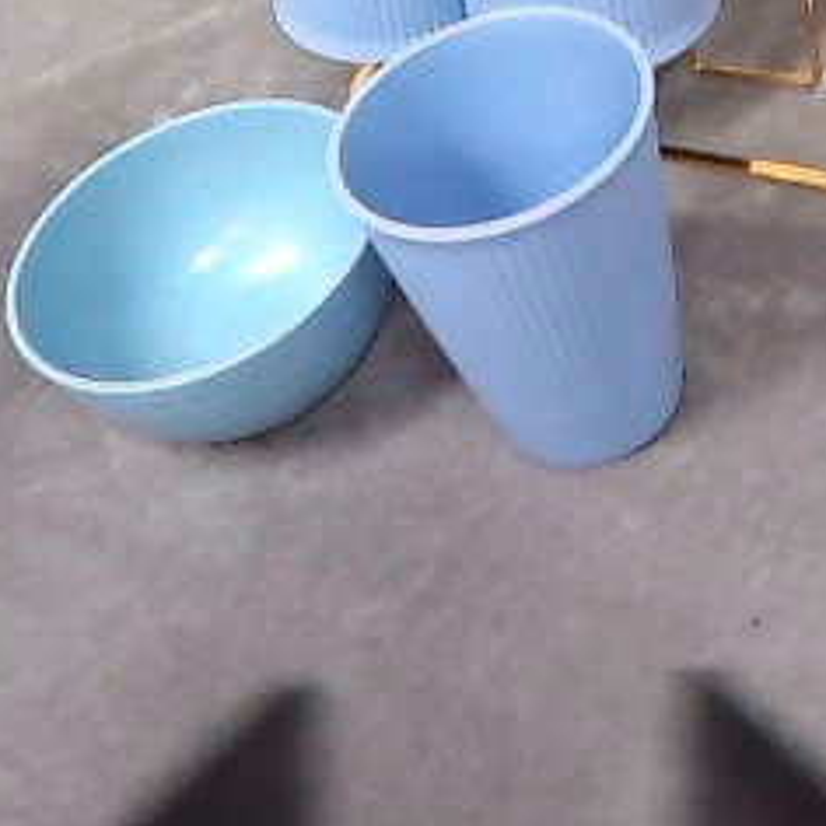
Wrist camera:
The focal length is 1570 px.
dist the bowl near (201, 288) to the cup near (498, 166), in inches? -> The estimated distance from the cup near (498, 166) to the bowl near (201, 288) is 5.4 inches.
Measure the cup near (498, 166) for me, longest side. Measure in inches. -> Taking its longest dimension, the cup near (498, 166) measures about 4.6 inches.
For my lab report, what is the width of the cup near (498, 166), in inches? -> Edge to edge, the cup near (498, 166) spans 2.8 inches.
